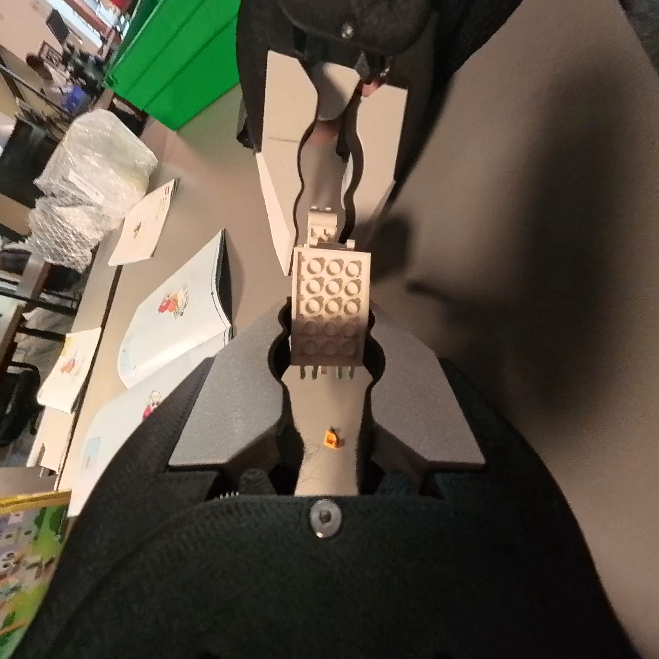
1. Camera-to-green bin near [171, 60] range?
The camera is separated from the green bin near [171, 60] by 37.0 cm.
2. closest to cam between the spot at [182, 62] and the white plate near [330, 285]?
Weighing the spot at [182, 62] against the white plate near [330, 285] for camera distance, the nearer is the white plate near [330, 285].
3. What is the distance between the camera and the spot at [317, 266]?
Relative to the camera, the spot at [317, 266] sits at a depth of 11.6 cm.
